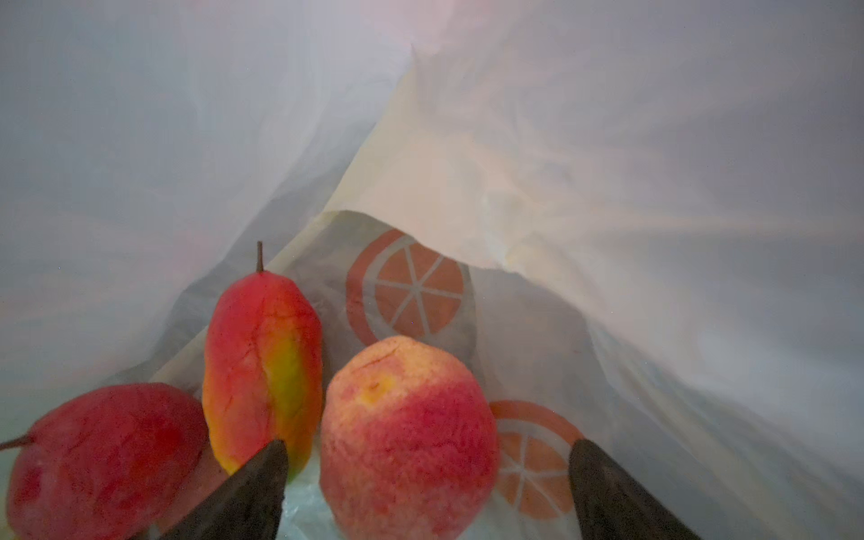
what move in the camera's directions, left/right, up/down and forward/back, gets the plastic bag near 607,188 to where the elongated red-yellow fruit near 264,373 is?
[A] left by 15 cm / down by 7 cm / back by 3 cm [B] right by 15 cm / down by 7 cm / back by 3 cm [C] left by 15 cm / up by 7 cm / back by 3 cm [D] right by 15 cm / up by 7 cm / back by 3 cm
[A]
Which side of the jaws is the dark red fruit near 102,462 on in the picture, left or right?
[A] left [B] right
[A]
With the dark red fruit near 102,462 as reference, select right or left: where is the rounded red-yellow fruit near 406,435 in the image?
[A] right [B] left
[A]
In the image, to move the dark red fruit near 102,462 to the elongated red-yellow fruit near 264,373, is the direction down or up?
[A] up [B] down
[A]
